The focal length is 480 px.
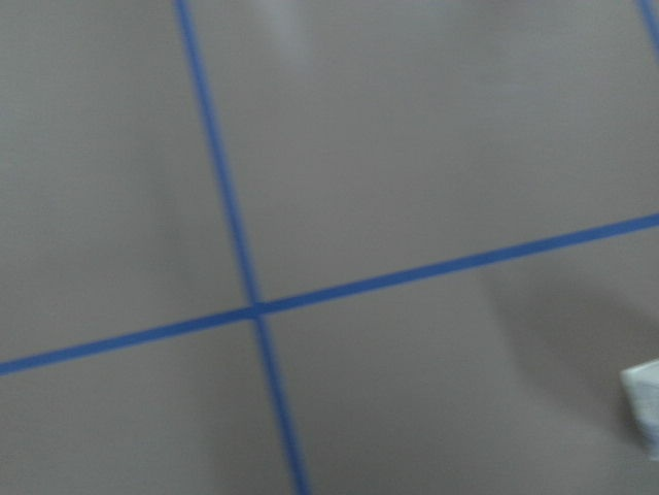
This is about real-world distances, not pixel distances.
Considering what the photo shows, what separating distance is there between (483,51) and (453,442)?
1.074 feet

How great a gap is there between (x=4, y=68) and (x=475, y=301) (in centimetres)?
46.0

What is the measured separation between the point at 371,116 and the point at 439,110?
58 millimetres

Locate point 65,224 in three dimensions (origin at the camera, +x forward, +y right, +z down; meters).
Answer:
(0.412, -0.228, -0.022)

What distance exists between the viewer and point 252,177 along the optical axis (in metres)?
0.41

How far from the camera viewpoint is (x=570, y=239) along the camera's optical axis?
0.39 m

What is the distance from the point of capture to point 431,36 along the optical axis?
0.41 m

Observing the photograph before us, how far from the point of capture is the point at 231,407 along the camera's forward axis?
39.3 centimetres

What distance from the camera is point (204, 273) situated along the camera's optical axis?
0.40m

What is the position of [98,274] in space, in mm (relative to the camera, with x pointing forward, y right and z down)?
(407, -197, 21)

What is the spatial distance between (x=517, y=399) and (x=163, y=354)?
291 mm

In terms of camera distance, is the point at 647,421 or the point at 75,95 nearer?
the point at 647,421

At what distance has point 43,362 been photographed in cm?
40.2

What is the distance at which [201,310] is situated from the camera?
40.1 cm

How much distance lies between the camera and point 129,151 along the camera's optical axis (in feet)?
1.36

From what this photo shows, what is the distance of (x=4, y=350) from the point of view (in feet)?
1.33

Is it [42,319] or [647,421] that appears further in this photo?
[42,319]

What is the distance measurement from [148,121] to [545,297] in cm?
36.6

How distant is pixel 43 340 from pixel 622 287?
482mm

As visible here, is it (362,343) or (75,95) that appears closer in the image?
(362,343)

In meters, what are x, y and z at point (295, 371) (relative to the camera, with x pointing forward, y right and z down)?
(0.392, -0.029, 0.099)
